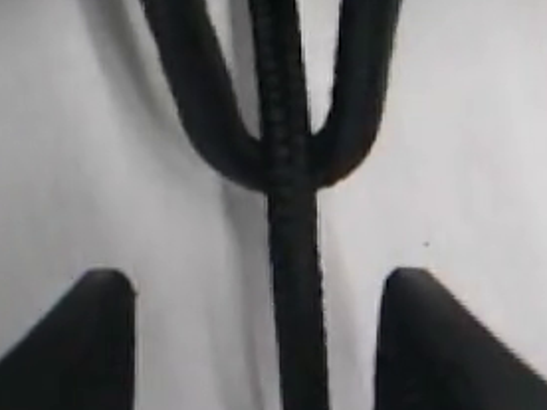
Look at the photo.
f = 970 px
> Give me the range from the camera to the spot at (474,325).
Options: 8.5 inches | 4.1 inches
4.1 inches
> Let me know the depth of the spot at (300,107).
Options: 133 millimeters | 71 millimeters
133 millimeters
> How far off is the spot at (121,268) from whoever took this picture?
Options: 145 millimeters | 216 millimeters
145 millimeters
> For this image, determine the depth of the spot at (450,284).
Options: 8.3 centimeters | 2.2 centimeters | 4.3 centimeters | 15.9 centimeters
15.9 centimeters
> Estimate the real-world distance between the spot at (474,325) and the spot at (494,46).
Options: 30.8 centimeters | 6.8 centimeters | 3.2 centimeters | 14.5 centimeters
6.8 centimeters
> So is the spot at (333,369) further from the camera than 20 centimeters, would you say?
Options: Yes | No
No
